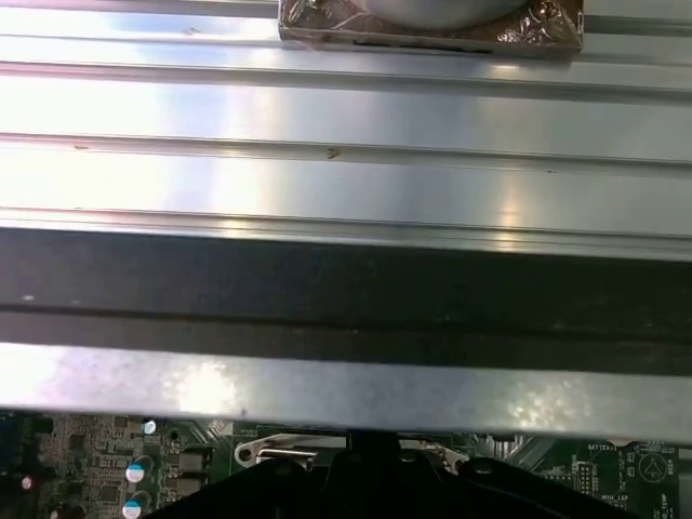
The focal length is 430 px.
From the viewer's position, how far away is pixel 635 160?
0.220 metres

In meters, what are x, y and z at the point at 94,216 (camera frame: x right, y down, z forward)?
(-0.129, -0.025, 0.221)

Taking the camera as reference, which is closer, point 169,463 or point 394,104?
point 169,463

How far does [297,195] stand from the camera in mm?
223

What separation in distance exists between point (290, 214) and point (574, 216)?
0.147m

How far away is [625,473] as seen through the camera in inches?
7.30

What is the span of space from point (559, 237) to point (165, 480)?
220 millimetres

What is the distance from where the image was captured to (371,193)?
22.3 centimetres

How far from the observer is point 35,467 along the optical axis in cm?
18.5

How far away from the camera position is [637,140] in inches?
8.72

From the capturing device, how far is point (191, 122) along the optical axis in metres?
0.224

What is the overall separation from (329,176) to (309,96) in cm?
4.4

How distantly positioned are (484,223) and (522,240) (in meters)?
0.021

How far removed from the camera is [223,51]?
22.8 centimetres

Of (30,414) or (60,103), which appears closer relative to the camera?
(30,414)

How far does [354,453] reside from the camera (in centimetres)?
11.8

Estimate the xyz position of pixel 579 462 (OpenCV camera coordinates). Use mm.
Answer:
(103, 87, 186)

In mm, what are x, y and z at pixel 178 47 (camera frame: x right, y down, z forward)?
(-88, -116, 228)

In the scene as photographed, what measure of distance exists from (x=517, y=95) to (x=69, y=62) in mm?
238

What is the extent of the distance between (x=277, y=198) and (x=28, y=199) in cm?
13.0
